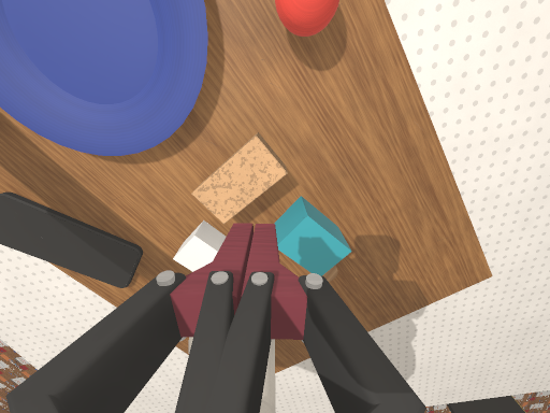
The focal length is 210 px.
The spot at pixel (201, 148) appears at a camera distance of 20.0cm.
The range from the camera to the phone at (67, 241) is 23.1cm.
In this image, the depth of the plate at (102, 70) is roughly 16.9cm.
